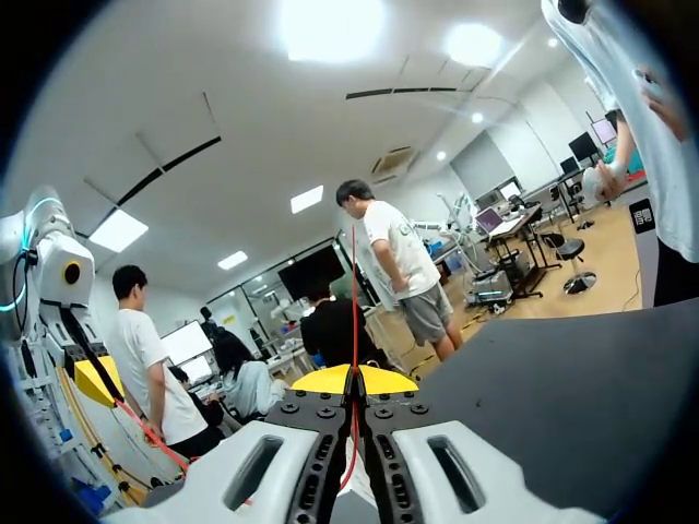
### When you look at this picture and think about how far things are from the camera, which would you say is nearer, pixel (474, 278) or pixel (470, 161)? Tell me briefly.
Weighing pixel (474, 278) against pixel (470, 161) for camera distance, the nearer is pixel (474, 278).

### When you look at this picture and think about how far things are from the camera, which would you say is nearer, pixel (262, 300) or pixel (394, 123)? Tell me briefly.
Weighing pixel (262, 300) against pixel (394, 123) for camera distance, the nearer is pixel (394, 123).

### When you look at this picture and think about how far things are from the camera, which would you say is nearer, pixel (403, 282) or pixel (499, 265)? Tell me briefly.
Weighing pixel (403, 282) against pixel (499, 265) for camera distance, the nearer is pixel (403, 282).

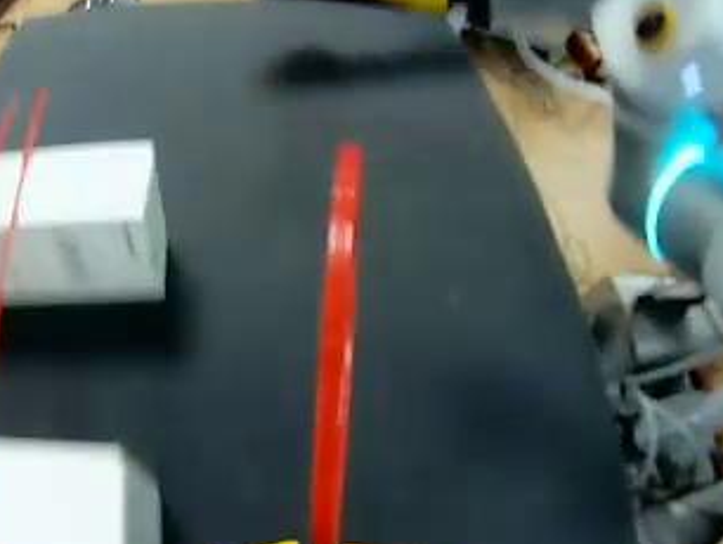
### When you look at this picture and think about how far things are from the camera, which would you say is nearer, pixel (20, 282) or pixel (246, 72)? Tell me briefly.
Weighing pixel (20, 282) against pixel (246, 72) for camera distance, the nearer is pixel (20, 282).

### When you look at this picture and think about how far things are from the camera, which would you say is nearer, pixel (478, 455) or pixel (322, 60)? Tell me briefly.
Weighing pixel (478, 455) against pixel (322, 60) for camera distance, the nearer is pixel (478, 455).

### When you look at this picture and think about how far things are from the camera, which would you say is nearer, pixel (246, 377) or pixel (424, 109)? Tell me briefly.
Weighing pixel (246, 377) against pixel (424, 109) for camera distance, the nearer is pixel (246, 377).

